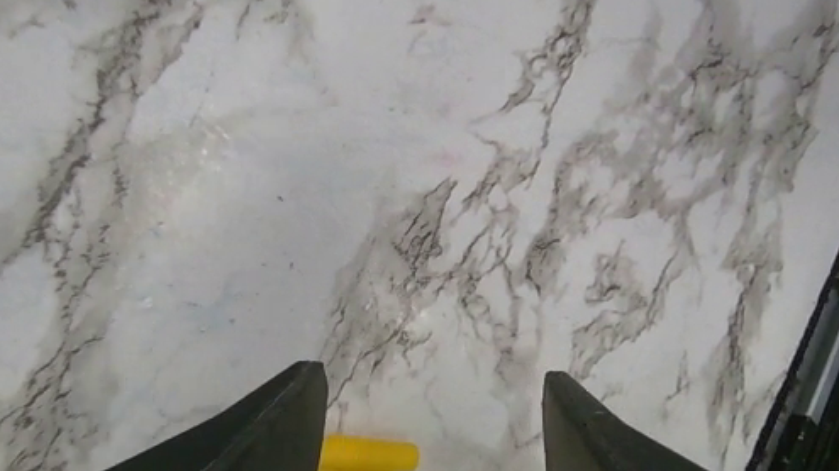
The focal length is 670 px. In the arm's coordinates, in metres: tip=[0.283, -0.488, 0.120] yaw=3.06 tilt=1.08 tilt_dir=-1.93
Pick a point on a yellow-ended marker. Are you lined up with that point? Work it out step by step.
Yellow-ended marker: at (351, 456)
Where the gripper would land if lowered vertically: (311, 391)
Offset right in the picture ≈ 0.012 m
Offset up in the picture ≈ -0.023 m
Picture right, in the arm's axes = (cos(yaw), sin(yaw)) = (cos(3.06), sin(3.06)) = (-0.997, 0.082)
Picture up, in the arm's axes = (-sin(yaw), cos(yaw)) = (-0.082, -0.997)
Move = offset right · picture right + offset up · picture up = 0.012 · (-0.997, 0.082) + (-0.023) · (-0.082, -0.997) = (-0.010, 0.024) m
Goal = tip + move = (0.283, -0.488) + (-0.010, 0.024) = (0.273, -0.464) m
Length of the move = √((-0.010)² + 0.024²) = 0.026 m
Lined up (within 0.02 m)? 0.026 ≥ 0.02, so no
